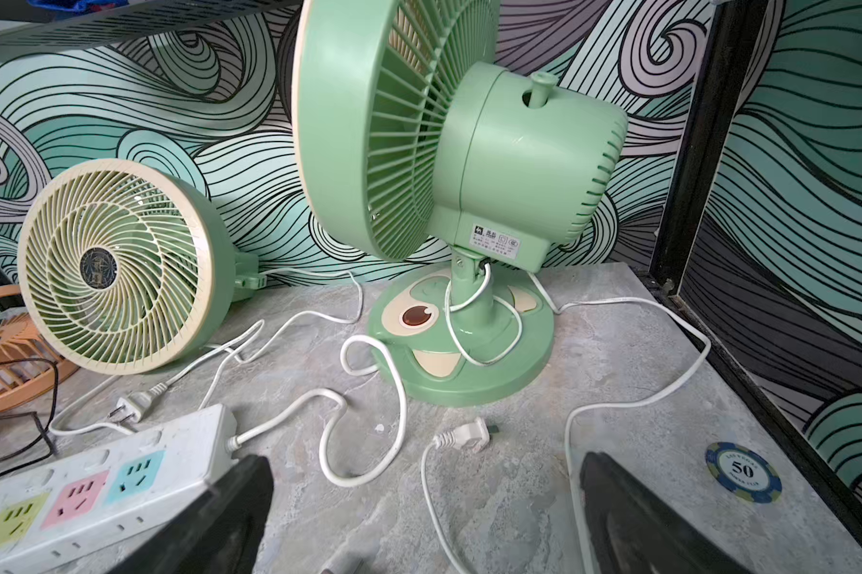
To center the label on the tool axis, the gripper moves sixty-two millimetres right and two millimetres up.
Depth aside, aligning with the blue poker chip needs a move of two hundred forty millimetres right and one hundred thirty-six millimetres down.
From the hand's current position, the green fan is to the right.
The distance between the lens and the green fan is two hundred eighteen millimetres.
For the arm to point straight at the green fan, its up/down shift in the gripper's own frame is sixty-six millimetres up.
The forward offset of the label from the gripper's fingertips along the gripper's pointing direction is one hundred ninety-eight millimetres.
